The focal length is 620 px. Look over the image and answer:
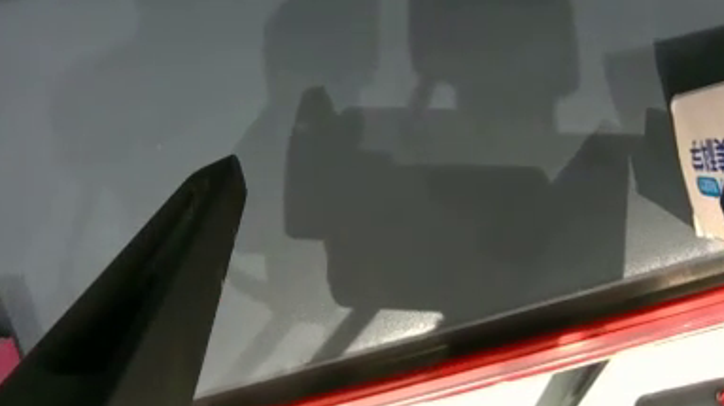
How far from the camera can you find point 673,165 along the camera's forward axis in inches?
6.43

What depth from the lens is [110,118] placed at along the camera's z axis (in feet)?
0.641

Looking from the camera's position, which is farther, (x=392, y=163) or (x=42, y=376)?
(x=392, y=163)

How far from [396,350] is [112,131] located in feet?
0.349

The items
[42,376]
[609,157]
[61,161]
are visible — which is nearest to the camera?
[42,376]

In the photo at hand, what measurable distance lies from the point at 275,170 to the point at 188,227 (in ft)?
0.244

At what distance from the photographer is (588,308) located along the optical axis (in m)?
0.170

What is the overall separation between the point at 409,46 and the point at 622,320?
0.099 m

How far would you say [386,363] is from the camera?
7.17 inches

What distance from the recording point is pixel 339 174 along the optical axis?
0.596 ft

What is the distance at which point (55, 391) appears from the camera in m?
0.081

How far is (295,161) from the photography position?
0.184 meters

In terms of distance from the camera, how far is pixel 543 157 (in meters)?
0.170

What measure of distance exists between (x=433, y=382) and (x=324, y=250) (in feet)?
0.162

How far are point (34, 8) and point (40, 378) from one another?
15.3 centimetres

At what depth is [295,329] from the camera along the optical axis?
0.604ft

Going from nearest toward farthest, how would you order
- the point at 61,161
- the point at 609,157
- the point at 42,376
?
the point at 42,376
the point at 609,157
the point at 61,161

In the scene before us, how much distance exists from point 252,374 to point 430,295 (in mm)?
58

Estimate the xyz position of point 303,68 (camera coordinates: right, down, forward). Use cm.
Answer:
(-1.6, -3.8, 18.3)

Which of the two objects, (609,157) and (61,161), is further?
(61,161)

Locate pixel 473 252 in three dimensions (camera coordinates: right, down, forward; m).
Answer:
(0.032, 0.014, 0.175)

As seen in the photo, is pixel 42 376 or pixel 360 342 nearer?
pixel 42 376

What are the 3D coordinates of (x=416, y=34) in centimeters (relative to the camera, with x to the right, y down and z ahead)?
(1.6, -4.7, 17.6)
